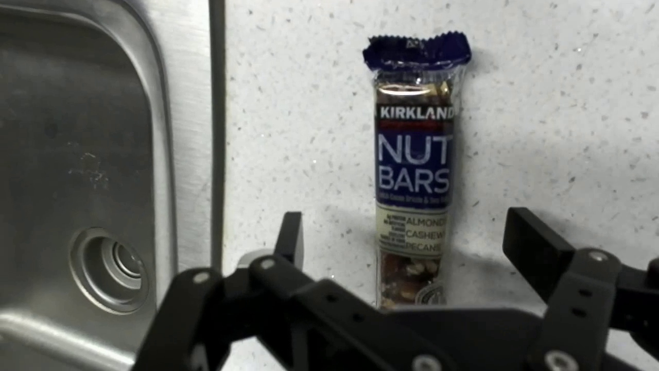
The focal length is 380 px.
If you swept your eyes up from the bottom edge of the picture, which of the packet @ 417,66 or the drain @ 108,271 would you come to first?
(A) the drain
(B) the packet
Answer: (A) the drain
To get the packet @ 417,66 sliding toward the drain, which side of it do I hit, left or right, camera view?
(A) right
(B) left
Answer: (A) right
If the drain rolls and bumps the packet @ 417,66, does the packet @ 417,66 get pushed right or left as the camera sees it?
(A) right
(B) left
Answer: (A) right
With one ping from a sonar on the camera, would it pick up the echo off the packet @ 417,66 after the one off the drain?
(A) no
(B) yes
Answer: (A) no
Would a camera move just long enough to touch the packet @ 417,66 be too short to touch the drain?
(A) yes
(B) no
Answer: (A) yes
